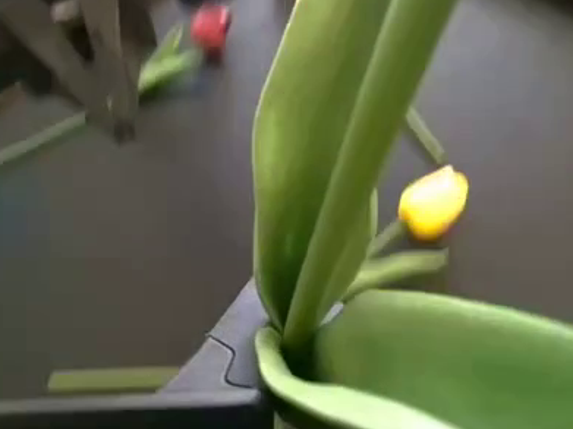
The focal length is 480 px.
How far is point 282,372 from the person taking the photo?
0.07 m

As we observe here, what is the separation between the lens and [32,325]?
1.232 ft

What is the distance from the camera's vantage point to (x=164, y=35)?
529 millimetres

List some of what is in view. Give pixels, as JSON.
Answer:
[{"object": "broad leaf", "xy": [472, 378]}]

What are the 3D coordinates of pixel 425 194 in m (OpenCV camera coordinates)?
(0.095, -0.014, 0.338)

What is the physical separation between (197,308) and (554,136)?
303 mm

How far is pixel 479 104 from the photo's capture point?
40.8cm

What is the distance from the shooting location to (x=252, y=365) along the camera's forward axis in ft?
0.21

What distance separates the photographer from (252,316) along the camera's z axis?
82 mm

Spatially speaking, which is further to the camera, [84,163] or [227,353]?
[84,163]

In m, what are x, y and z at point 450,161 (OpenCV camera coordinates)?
(0.128, -0.041, 0.385)

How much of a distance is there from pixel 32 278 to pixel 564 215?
42.3cm

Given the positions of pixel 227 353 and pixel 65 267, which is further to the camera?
pixel 65 267

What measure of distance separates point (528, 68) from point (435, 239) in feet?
0.60

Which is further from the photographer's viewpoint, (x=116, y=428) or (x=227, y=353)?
(x=227, y=353)

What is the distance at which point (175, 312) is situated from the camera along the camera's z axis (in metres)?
0.36

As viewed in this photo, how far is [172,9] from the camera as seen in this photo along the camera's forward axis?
1.799ft

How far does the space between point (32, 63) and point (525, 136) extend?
34.9 centimetres
